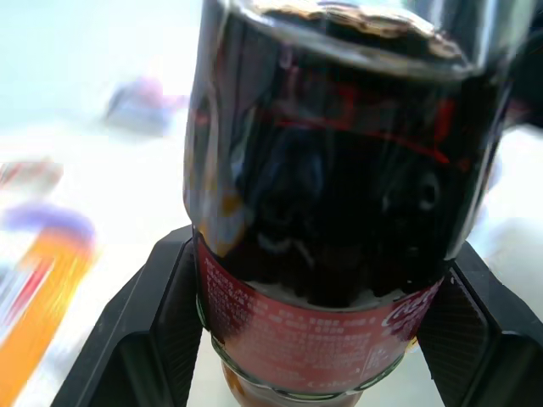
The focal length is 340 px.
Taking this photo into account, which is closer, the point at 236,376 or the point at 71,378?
the point at 71,378

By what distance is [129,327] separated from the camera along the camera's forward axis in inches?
2.30

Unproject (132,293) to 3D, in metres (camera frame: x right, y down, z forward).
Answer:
(-0.026, 0.017, 0.063)

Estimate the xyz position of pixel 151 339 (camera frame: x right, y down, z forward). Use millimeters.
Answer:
(-21, 24, 58)

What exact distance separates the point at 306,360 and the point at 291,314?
0.012 meters

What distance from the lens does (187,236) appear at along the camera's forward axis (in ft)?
0.256

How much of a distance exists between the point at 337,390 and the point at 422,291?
27 mm

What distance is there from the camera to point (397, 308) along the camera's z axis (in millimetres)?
60

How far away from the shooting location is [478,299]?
0.203 feet

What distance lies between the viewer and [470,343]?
2.42 inches

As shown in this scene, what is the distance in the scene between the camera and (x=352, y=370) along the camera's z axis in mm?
64

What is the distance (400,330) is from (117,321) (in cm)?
5.3

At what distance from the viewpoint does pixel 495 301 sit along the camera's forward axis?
62 mm

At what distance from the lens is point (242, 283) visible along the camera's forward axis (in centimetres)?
5.8

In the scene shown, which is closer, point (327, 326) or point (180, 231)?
point (327, 326)

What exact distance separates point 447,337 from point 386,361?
13 mm

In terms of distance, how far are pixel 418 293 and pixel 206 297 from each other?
41 millimetres

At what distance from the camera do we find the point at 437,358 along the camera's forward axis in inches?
2.73

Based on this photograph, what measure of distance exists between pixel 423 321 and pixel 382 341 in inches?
0.64

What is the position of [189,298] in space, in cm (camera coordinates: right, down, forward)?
(-1.7, 2.0, 7.1)
